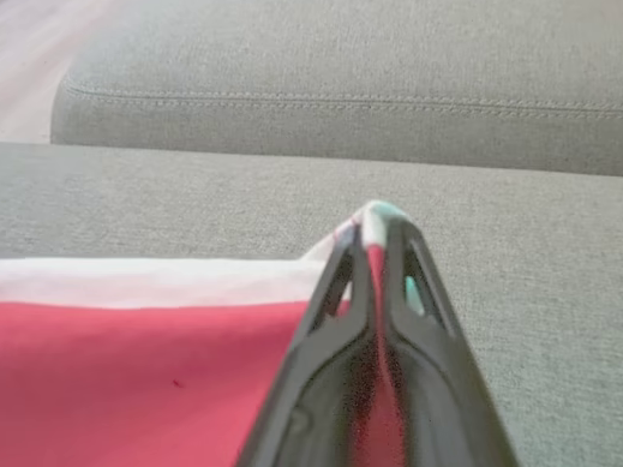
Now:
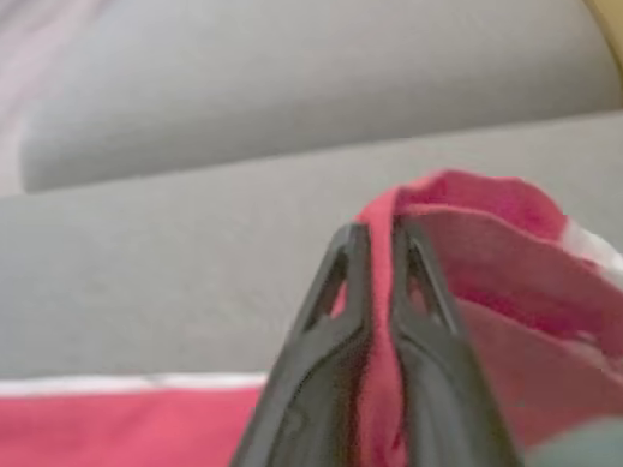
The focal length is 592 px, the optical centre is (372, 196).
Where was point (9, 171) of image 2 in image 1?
[43, 113]
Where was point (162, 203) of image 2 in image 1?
[194, 189]
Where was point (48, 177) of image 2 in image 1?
[78, 129]
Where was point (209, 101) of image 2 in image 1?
[265, 80]
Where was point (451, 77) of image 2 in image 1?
[539, 105]
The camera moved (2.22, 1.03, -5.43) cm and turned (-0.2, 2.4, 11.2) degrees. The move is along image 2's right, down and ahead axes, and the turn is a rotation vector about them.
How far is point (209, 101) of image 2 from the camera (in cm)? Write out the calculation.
In image 1: (265, 80)
Lens distortion: small
With the camera's turn undone = (265, 80) rotated by (0.2, -2.4, -11.2) degrees = (218, 102)
Disparity in x = 218 - 209 = 9 px, too small to triangulate
Depth by eye ≈ 51.2 cm
